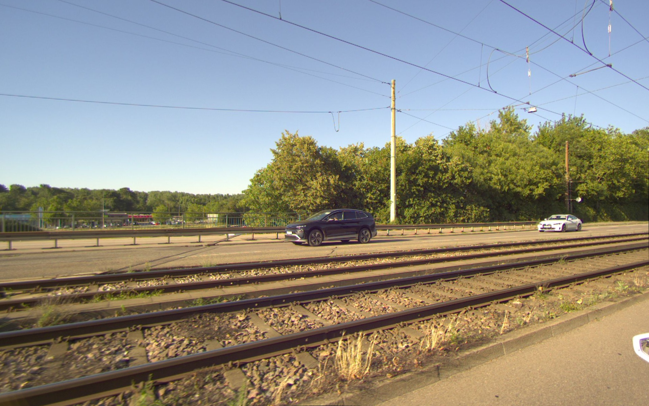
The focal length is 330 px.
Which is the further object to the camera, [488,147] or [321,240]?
[488,147]

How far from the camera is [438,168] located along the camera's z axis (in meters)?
31.2

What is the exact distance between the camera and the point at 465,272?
719 cm

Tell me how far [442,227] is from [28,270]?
2423 cm

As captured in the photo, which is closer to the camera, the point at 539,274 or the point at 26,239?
the point at 539,274

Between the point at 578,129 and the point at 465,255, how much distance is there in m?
65.0

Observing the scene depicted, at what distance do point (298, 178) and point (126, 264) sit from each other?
2005 cm

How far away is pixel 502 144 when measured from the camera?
43.9 meters

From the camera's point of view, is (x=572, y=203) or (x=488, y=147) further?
(x=572, y=203)

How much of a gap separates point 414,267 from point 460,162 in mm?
27903

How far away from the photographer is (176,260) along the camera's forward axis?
930 centimetres

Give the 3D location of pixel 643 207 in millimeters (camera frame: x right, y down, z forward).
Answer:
(65218, 343, 68621)

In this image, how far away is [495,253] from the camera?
8961 mm

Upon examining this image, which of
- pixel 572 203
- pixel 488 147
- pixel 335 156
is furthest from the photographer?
pixel 572 203

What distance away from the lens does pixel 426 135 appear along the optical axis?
33.8 m

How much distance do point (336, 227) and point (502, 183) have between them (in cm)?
2961

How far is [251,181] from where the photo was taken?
28869 mm

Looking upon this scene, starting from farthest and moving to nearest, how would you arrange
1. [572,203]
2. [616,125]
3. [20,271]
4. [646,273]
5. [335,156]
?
[616,125] → [572,203] → [335,156] → [20,271] → [646,273]

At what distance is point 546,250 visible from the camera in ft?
33.9

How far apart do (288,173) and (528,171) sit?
1213 inches

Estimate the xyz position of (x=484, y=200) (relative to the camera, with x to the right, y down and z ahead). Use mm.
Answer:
(17154, -525, 36302)

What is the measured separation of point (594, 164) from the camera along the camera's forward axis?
54689 millimetres

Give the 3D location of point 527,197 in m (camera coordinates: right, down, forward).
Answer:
(25.63, -1.03, 42.51)
